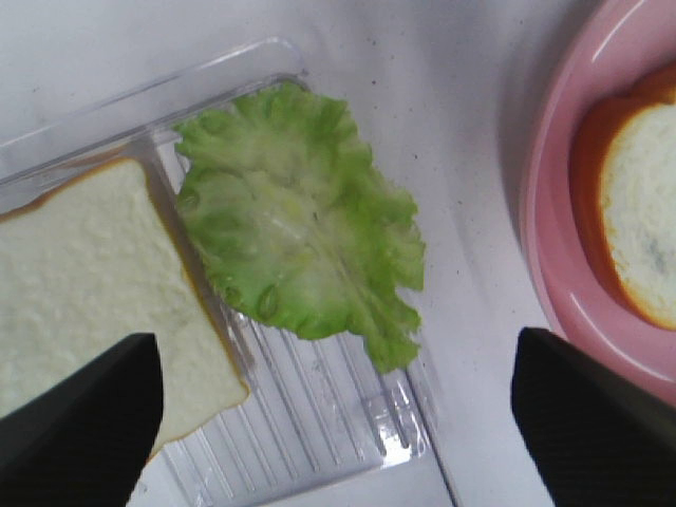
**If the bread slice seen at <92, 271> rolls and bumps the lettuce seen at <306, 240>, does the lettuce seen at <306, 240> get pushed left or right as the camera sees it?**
Right.

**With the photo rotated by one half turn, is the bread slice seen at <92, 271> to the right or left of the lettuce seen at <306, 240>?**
Right.

